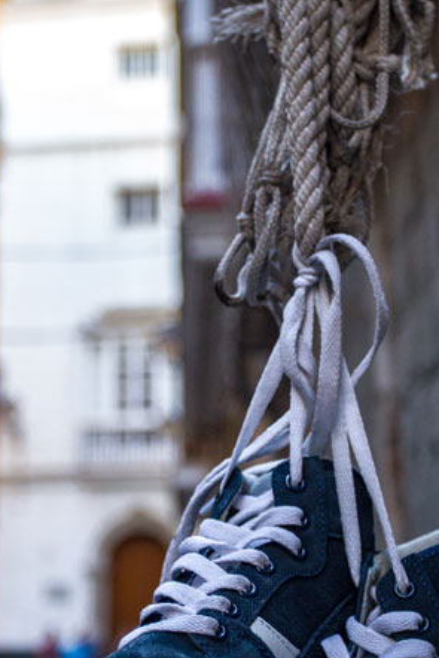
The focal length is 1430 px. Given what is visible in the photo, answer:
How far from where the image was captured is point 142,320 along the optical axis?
30012mm

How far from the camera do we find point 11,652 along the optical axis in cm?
2834

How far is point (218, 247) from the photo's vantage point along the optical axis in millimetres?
8398

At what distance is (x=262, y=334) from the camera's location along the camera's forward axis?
674 centimetres

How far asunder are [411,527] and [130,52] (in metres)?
29.0

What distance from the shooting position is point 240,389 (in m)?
7.79

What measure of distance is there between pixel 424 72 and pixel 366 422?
2744 mm

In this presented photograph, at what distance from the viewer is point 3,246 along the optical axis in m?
31.2

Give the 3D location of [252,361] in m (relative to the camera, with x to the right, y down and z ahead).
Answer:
(0.17, 0.16, 7.33)

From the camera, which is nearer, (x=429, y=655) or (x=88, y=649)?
(x=429, y=655)

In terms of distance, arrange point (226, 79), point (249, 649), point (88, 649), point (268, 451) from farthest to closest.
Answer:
point (88, 649)
point (226, 79)
point (268, 451)
point (249, 649)

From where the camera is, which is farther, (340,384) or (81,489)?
(81,489)

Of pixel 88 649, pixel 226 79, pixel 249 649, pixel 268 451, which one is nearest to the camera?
pixel 249 649

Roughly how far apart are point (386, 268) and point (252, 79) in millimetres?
2078

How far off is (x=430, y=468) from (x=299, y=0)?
220 cm

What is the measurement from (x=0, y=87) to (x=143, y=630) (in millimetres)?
31856

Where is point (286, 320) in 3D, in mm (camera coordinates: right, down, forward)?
(60, -7, 1303)

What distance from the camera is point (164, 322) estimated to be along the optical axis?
30000 mm

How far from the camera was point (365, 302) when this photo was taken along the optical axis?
393cm

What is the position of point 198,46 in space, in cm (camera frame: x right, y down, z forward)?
(-13, -172, 884)

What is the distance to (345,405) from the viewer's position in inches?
51.4

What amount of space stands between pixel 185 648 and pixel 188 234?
755 centimetres

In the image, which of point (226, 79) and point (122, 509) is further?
point (122, 509)
